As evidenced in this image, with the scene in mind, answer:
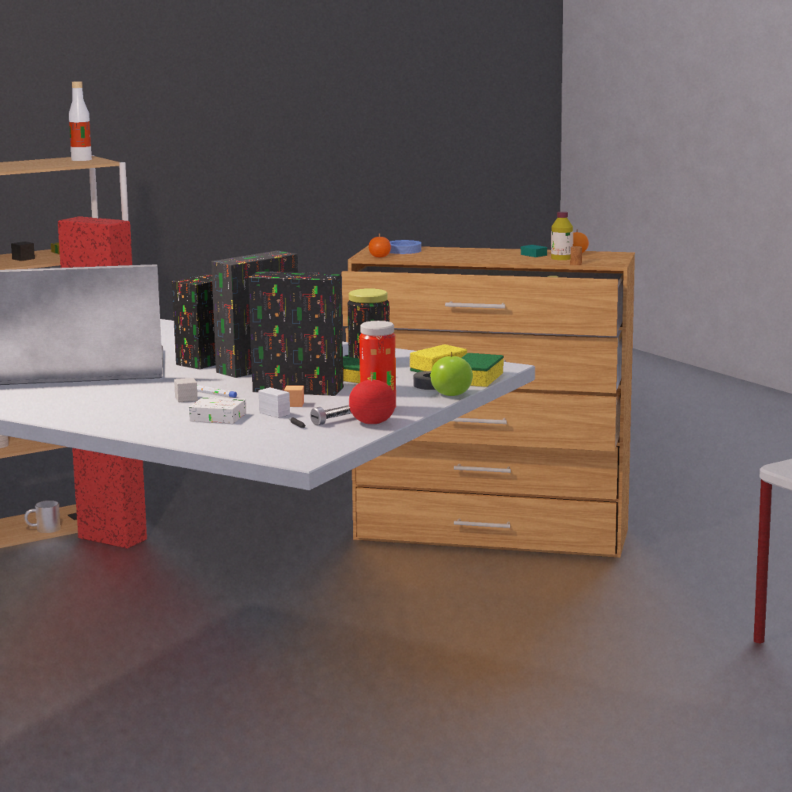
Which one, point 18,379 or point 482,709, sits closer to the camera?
point 18,379

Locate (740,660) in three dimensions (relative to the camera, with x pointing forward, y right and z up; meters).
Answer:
(4.074, 0.854, -0.654)

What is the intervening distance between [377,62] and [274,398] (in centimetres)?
437.5

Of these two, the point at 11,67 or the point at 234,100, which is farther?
the point at 234,100

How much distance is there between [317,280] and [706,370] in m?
4.272

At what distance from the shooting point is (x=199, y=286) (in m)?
3.142

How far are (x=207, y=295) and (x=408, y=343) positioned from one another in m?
1.552

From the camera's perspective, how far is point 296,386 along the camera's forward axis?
291.7cm

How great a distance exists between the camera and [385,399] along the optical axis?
9.037 ft

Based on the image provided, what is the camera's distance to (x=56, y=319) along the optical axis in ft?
9.985

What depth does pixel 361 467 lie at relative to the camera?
4880 mm

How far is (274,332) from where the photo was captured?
9.730 feet

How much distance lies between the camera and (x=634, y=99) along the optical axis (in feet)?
23.283

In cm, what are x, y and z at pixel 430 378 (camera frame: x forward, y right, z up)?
(301.4, 6.3, 3.3)

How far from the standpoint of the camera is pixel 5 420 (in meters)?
2.846

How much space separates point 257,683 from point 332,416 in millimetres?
1373

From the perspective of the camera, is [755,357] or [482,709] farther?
[755,357]
